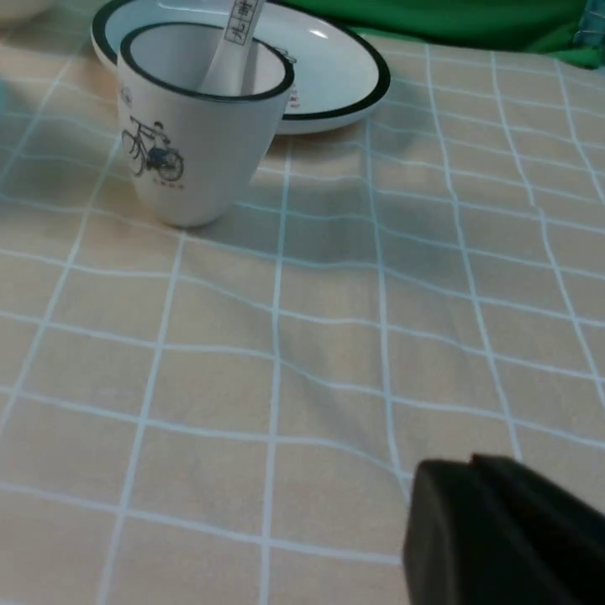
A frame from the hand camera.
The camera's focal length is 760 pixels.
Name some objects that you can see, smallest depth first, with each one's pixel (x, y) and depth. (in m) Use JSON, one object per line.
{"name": "white cup", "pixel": [191, 154], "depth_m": 0.330}
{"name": "white spoon", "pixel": [225, 76], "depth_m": 0.366}
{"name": "white plate with black rim", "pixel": [341, 78], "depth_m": 0.503}

